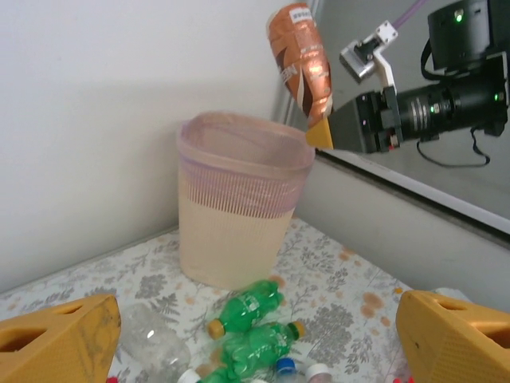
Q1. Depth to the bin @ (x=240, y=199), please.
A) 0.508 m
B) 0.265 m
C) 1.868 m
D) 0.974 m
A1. A

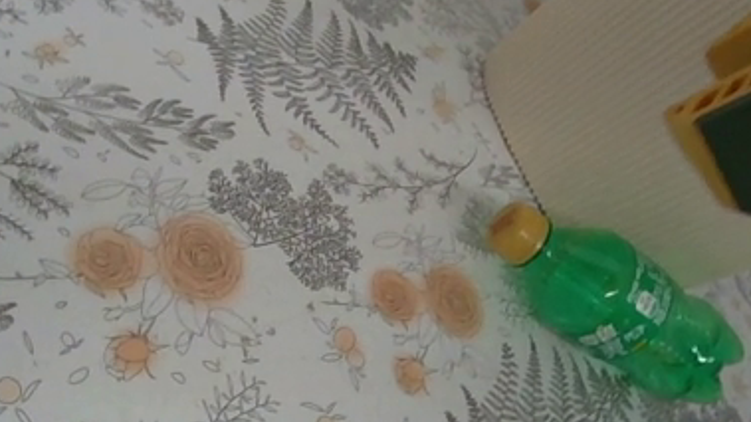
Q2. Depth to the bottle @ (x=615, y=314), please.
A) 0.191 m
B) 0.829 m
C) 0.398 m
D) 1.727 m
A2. C

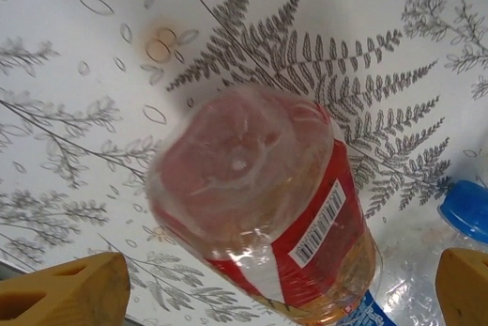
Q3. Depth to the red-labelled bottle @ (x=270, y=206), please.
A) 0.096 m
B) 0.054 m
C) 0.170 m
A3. A

